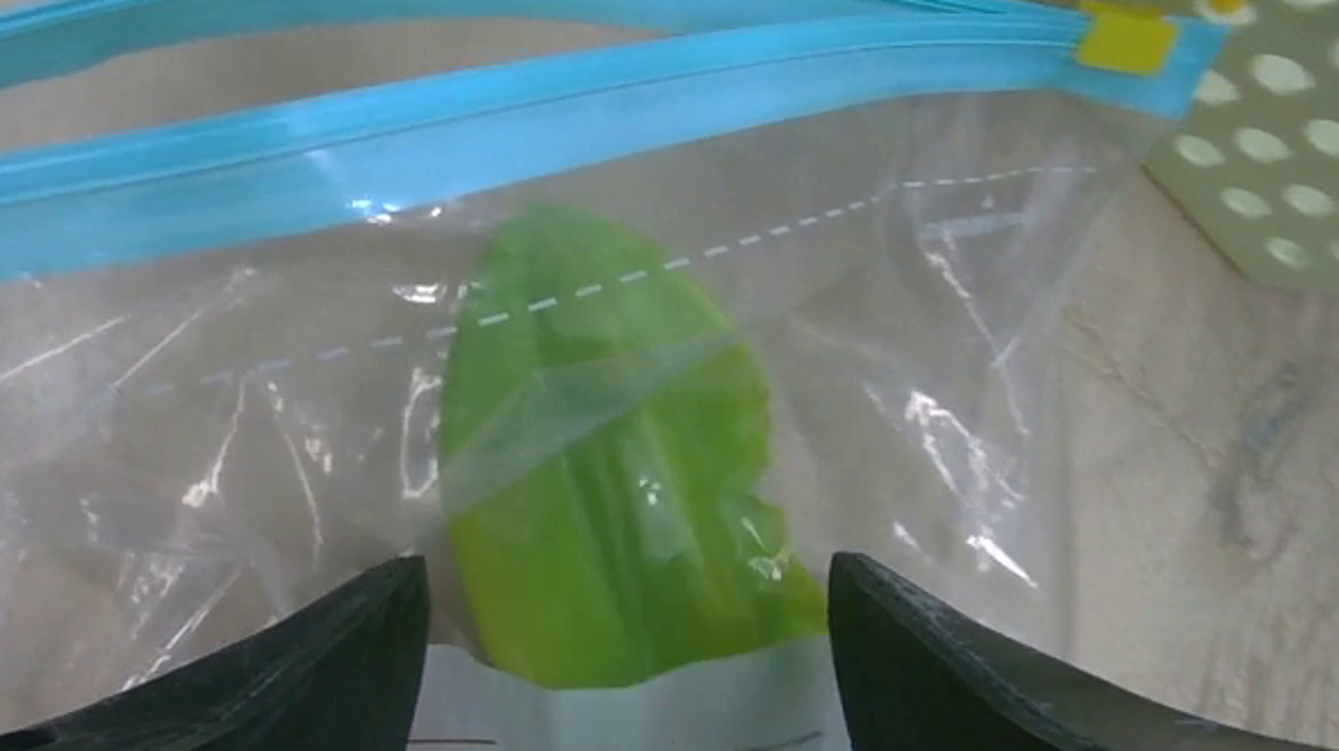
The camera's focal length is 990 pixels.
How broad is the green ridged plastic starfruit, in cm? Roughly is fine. My estimate is 5 centimetres.
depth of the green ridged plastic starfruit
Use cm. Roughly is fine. About 14 centimetres from the camera.
